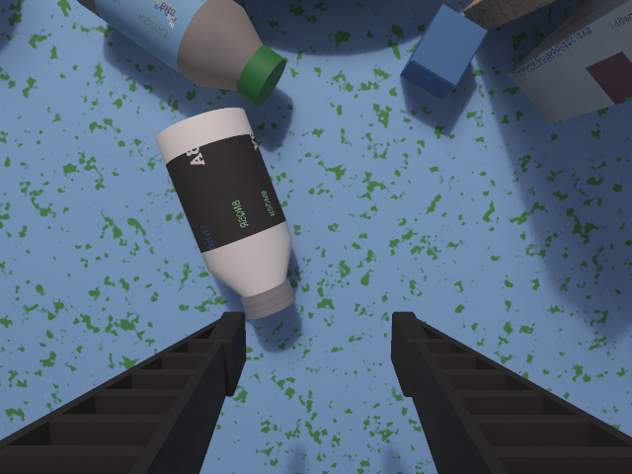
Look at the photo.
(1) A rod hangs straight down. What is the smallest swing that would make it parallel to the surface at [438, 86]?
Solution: 0°
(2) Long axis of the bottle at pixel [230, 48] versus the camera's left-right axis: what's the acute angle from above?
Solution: 34°
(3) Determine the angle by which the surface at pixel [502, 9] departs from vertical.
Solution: 0°
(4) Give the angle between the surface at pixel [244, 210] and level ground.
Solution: 21°
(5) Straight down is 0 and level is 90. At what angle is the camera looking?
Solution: 6°
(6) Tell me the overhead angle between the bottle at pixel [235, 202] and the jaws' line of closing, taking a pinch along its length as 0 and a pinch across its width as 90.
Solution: 70°
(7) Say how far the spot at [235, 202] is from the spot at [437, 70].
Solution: 0.131 metres
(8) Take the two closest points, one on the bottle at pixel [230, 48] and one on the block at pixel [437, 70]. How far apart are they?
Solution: 0.068 metres
